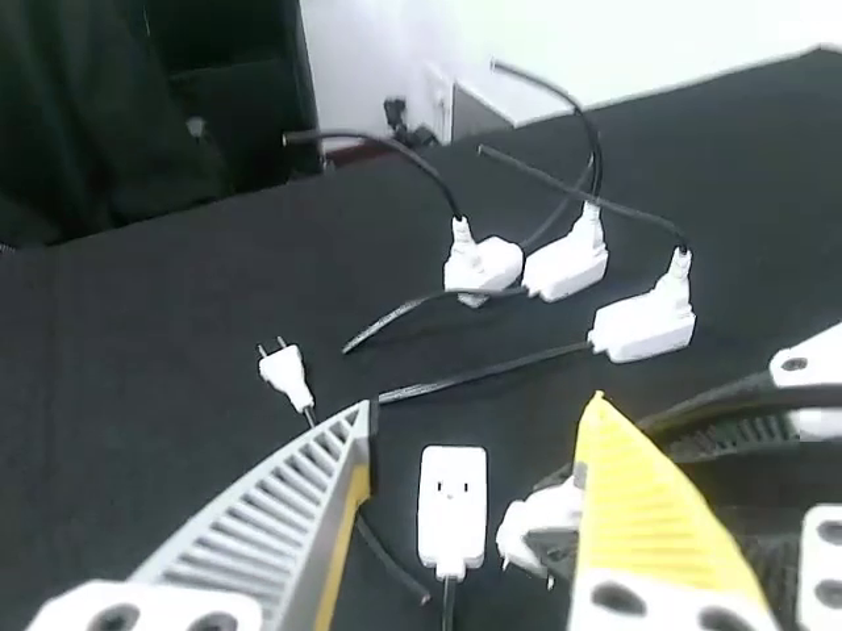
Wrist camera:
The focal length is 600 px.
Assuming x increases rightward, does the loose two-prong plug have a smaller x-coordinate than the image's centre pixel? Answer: Yes.
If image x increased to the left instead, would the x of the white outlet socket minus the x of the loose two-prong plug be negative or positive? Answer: Negative.
